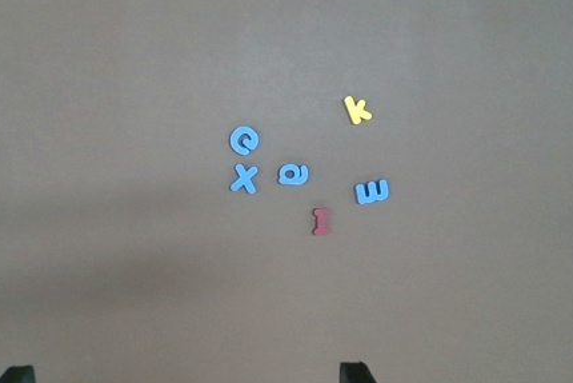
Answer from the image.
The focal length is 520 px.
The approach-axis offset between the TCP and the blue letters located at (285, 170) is 0.44 m.
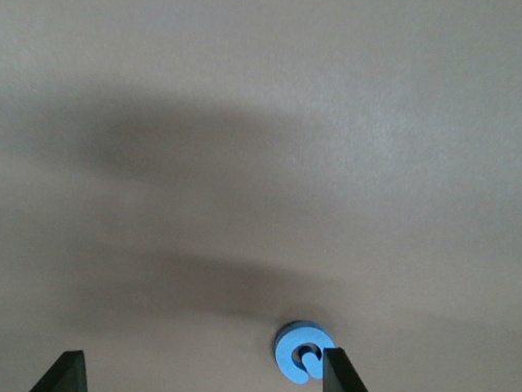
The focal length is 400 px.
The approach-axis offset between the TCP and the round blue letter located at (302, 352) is 0.05 m.
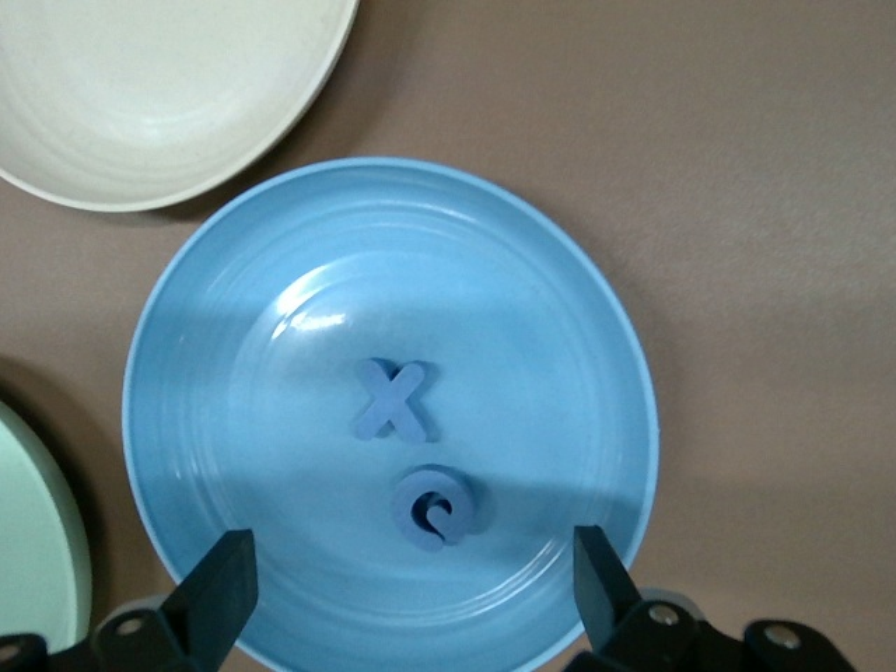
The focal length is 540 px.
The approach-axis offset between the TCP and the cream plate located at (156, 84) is 0.07 m.
